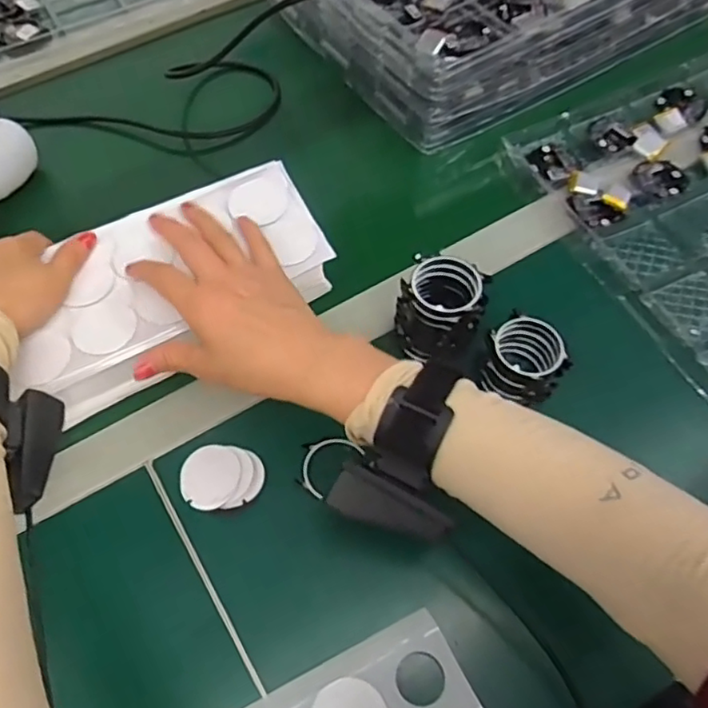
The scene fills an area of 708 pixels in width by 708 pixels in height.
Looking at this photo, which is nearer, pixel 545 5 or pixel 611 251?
pixel 611 251

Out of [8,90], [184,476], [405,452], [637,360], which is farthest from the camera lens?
[8,90]

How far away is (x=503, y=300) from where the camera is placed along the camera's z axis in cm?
56.3

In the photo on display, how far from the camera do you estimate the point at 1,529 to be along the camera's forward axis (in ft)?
0.900

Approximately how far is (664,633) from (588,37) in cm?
53.4

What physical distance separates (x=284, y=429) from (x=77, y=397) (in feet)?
0.450

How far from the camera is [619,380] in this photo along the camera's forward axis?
1.651ft

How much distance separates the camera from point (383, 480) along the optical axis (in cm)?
34.2

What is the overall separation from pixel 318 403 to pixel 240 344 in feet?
0.187

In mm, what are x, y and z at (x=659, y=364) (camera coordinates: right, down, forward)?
(224, 9, 474)

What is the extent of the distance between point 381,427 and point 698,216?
0.369m

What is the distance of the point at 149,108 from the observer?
64.2cm

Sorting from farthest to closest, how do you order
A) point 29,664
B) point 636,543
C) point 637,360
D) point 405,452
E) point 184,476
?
point 637,360 > point 184,476 > point 405,452 > point 636,543 > point 29,664

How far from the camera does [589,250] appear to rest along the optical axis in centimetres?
50.8

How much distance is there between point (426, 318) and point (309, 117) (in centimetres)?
41.2

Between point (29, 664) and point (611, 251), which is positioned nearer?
point (29, 664)

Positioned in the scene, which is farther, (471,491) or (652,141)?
(652,141)

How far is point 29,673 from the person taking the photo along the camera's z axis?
24.2 centimetres

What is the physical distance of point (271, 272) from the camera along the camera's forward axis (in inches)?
15.75

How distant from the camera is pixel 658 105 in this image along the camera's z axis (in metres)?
0.605

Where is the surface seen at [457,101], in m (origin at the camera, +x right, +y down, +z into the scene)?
(0.090, -0.223, 0.570)

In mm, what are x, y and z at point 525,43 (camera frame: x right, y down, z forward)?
(148, -269, 565)
